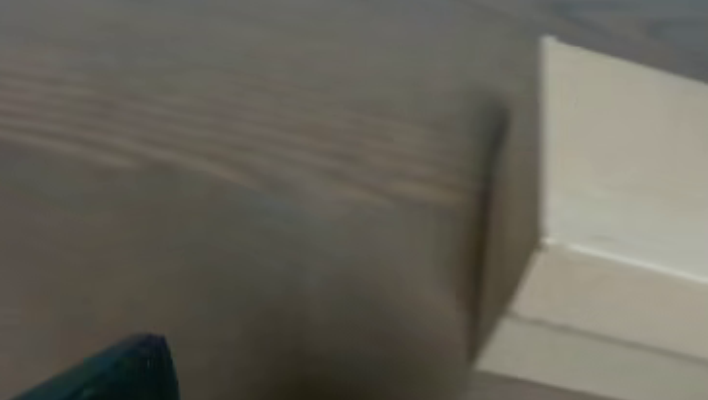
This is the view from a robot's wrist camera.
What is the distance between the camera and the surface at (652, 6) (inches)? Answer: 21.9 in
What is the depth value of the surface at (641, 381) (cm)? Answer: 27.6 cm
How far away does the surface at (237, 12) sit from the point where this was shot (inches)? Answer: 17.8 in
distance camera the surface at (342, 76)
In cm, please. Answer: 42.2 cm
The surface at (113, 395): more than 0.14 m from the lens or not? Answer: No
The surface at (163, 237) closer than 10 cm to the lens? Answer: No
